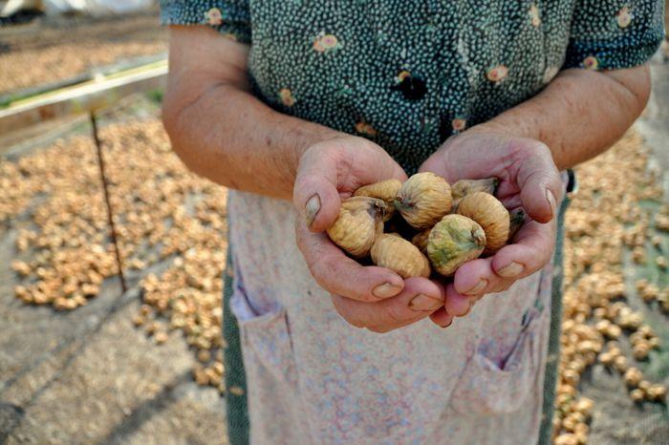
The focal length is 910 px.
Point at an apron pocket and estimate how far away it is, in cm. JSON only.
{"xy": [265, 341], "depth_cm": 70.1}
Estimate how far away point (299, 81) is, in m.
0.634
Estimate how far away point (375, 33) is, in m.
0.611
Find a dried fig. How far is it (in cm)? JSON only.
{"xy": [454, 243], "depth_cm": 55.6}
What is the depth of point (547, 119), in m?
0.639
